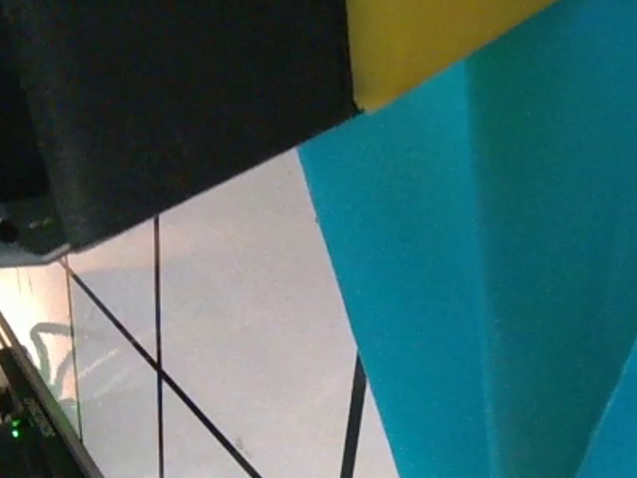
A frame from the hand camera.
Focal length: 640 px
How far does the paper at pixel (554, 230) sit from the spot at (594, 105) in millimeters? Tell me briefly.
Close to 17 millimetres.
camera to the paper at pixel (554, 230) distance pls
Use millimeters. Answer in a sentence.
Its depth is about 87 millimetres.
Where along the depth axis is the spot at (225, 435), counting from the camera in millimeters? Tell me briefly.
Around 184 millimetres.
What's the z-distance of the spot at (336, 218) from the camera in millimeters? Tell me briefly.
Maybe 126 millimetres.
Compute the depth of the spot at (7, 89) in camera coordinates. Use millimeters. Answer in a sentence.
Its depth is about 69 millimetres.
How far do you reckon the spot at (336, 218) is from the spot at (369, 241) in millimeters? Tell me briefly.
Somewhere around 10 millimetres.
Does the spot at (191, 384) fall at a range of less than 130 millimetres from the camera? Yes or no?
No.
